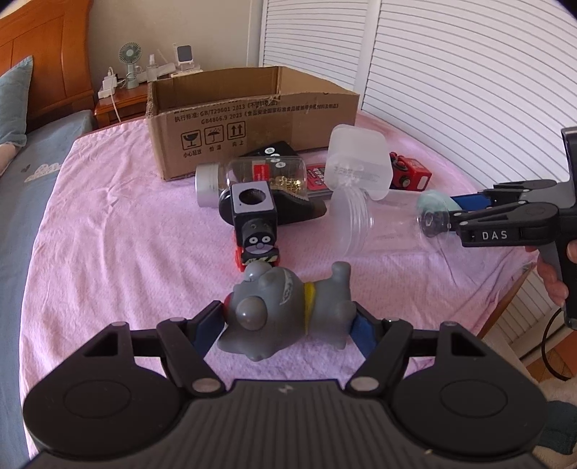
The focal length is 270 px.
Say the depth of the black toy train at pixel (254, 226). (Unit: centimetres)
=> I'd say 16.3 centimetres.
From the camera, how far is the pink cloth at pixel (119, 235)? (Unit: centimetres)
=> 20.6 centimetres from the camera.
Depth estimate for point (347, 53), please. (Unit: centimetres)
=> Maybe 69.7 centimetres.
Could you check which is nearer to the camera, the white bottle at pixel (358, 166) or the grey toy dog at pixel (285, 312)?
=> The grey toy dog, I think.
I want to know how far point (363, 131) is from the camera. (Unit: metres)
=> Point (363, 131) sits about 0.265 metres away.
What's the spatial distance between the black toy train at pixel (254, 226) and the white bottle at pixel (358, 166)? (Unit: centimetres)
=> I'd say 12.0 centimetres.
